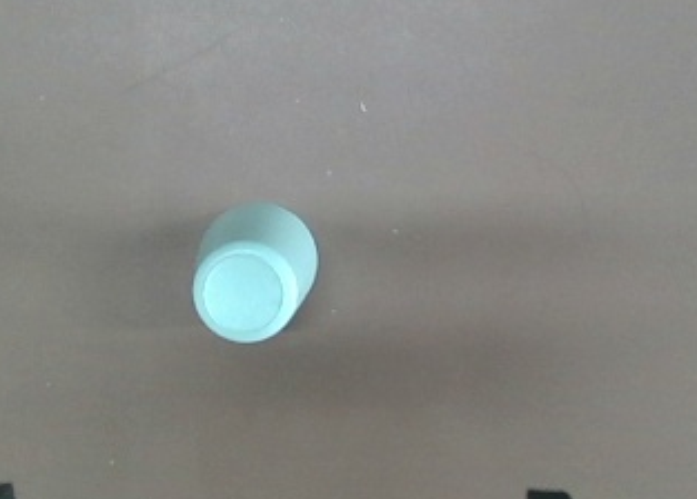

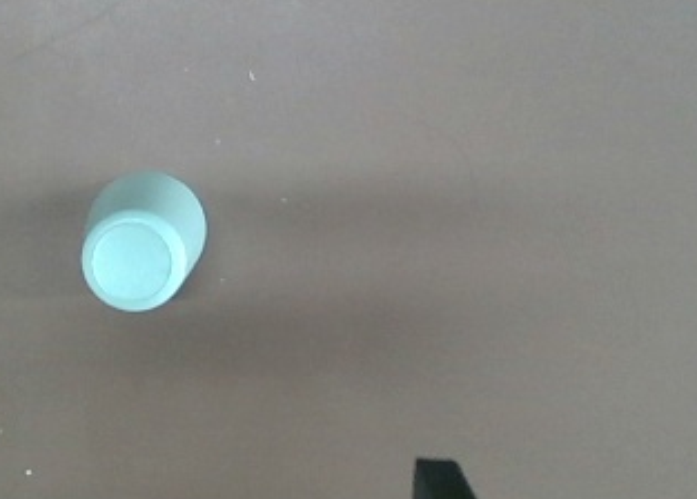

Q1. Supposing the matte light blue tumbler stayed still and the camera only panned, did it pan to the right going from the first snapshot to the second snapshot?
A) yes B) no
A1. A

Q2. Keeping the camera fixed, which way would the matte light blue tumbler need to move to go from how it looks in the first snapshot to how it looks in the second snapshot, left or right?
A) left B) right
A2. A

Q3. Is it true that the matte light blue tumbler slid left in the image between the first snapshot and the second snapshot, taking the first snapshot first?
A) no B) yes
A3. B

